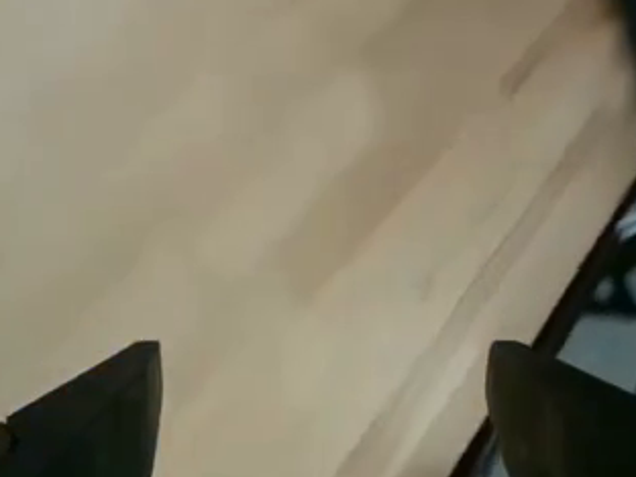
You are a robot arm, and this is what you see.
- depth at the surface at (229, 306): 0.35 m.
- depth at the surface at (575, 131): 0.61 m.
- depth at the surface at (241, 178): 0.36 m.
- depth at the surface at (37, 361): 0.28 m.
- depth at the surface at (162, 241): 0.33 m.
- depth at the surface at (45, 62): 0.29 m.
